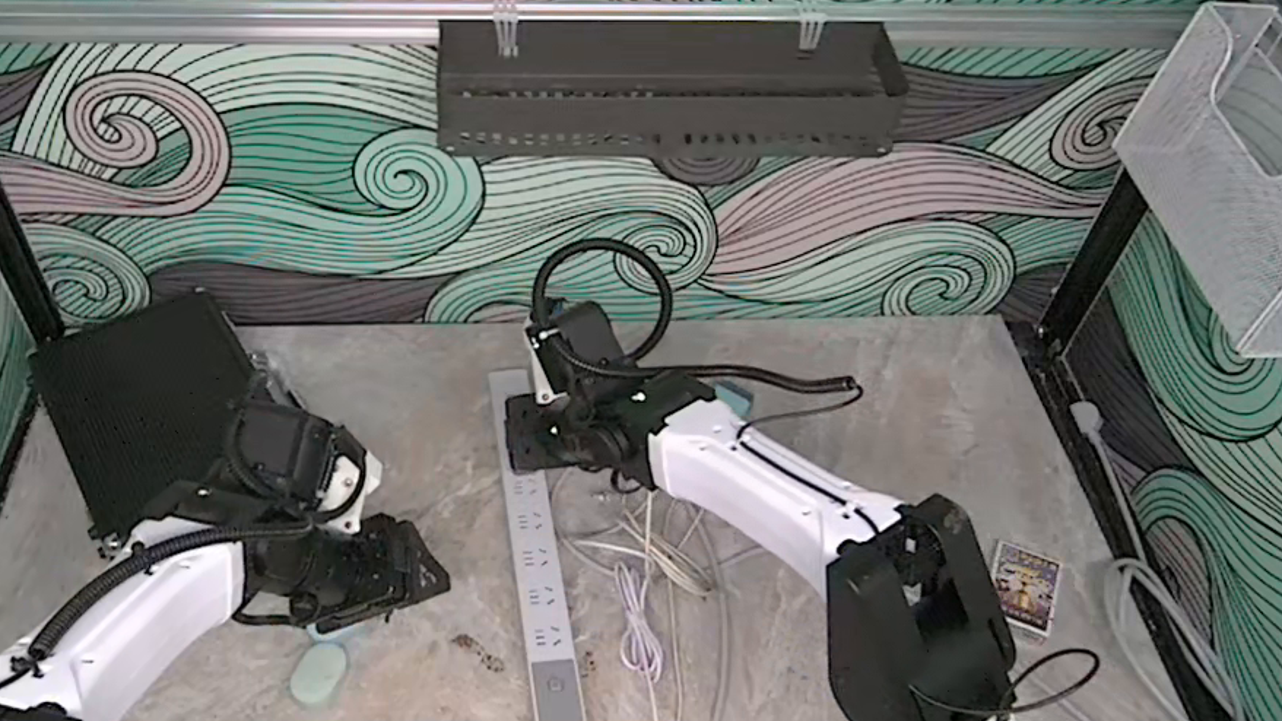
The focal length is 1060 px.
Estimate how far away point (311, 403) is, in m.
1.16
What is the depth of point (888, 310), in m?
1.26
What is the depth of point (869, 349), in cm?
122.2
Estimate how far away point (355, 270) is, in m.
1.24
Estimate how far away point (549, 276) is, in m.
0.81
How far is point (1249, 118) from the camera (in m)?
0.96
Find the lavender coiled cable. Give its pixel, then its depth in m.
(640, 644), 0.955 m
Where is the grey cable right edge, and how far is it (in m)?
(1180, 695), 0.961 m
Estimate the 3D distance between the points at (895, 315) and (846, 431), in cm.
21.1
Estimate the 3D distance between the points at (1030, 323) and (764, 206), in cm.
37.6
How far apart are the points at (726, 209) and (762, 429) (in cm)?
52.4
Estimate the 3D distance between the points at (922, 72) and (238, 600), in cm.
81.6
